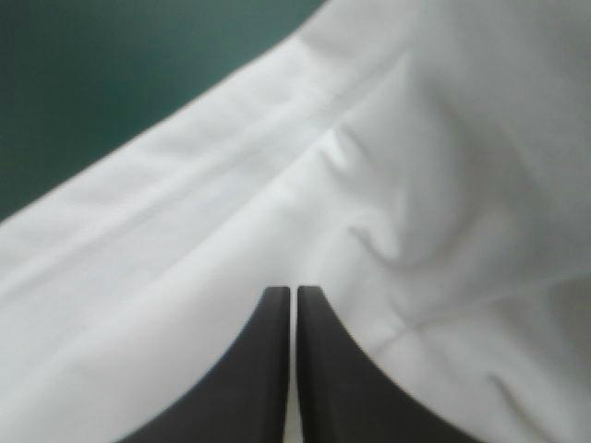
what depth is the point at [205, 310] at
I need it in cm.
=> around 15.1 cm
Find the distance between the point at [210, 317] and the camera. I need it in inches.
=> around 6.0 in
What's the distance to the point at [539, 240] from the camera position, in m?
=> around 0.148 m
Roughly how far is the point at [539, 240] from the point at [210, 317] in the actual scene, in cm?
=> around 10.9 cm
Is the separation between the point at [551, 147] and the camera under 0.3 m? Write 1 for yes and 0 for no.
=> 1
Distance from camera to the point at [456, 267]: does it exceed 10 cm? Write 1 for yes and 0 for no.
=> 1
